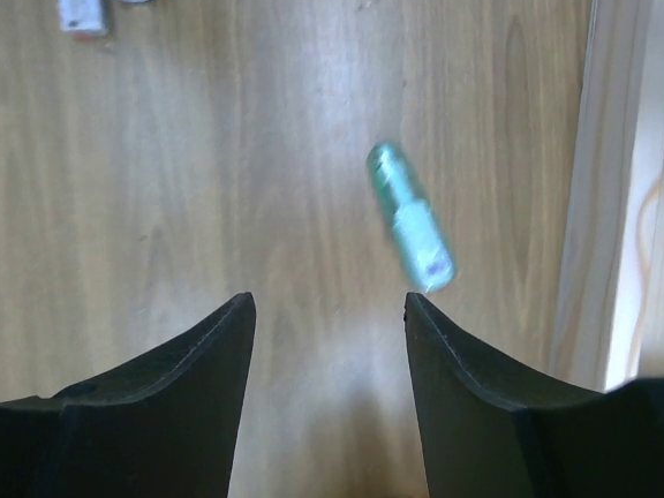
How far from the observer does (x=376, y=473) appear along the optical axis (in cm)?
26.9

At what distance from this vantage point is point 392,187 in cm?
24.9

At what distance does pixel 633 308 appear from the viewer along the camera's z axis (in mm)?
216

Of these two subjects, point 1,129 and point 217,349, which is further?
point 1,129

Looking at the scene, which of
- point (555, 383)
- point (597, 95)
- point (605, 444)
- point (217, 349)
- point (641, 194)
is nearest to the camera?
point (605, 444)

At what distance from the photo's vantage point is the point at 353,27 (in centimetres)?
25.4

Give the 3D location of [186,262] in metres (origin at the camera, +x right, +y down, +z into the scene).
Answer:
(-0.082, 0.007, 0.257)

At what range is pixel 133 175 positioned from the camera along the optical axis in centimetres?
25.3

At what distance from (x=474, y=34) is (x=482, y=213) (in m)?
0.104

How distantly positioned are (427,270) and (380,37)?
5.30 inches

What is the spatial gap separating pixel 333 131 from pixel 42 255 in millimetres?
176

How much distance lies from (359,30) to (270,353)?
0.191 m

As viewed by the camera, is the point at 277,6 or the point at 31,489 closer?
the point at 31,489

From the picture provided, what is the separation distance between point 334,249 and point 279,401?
94 millimetres

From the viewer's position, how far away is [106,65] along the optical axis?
24.9 centimetres

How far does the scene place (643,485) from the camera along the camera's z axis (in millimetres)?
36

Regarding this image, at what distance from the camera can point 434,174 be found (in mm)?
261

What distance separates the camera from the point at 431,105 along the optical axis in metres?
0.258

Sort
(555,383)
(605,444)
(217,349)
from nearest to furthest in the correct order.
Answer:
(605,444)
(555,383)
(217,349)

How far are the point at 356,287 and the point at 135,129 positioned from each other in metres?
0.152

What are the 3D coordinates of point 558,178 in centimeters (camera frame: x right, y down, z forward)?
(13.5, -4.2, 26.4)

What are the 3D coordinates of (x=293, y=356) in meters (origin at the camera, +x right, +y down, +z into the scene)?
(-0.022, 0.062, 0.263)

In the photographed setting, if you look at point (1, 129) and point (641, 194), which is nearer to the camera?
point (641, 194)
